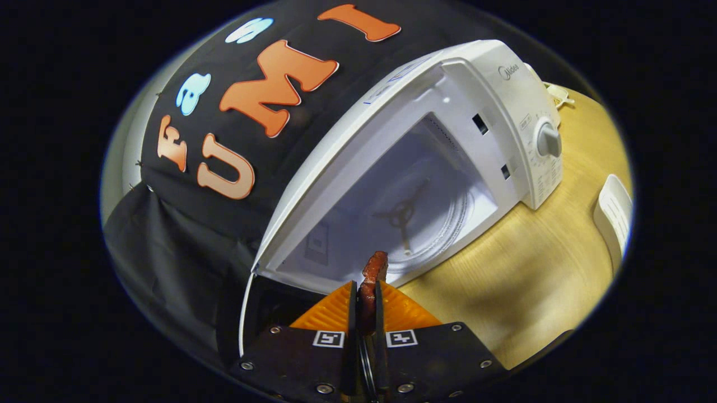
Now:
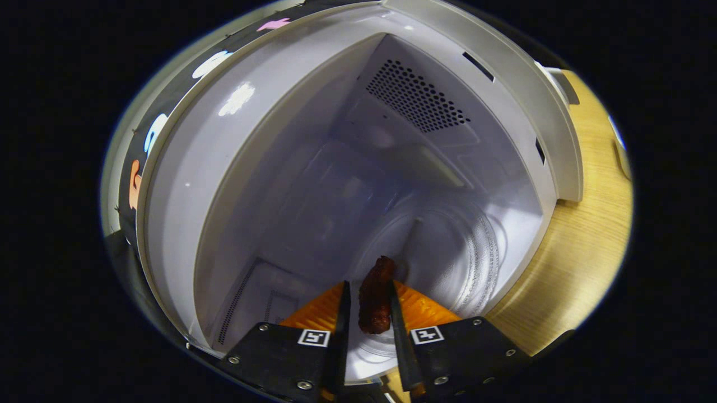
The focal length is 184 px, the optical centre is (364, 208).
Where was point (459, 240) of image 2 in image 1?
[448, 202]
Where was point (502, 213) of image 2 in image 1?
[477, 194]
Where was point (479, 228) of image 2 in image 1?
[461, 198]
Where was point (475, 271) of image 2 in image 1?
[450, 224]
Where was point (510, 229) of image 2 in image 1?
[477, 206]
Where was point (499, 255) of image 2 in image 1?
[466, 219]
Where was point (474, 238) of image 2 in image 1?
[456, 203]
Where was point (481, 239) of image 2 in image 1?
[459, 206]
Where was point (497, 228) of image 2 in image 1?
[471, 202]
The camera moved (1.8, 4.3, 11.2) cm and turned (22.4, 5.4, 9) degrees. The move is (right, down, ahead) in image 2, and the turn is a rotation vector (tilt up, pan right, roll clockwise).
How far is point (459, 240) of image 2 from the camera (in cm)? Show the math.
Match in image 1: (448, 202)
Lens distortion: too large to triangulate
Estimated depth ≈ 17.1 cm
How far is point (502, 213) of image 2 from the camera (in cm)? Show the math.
Match in image 1: (477, 194)
Lens distortion: too large to triangulate
Estimated depth ≈ 14.4 cm
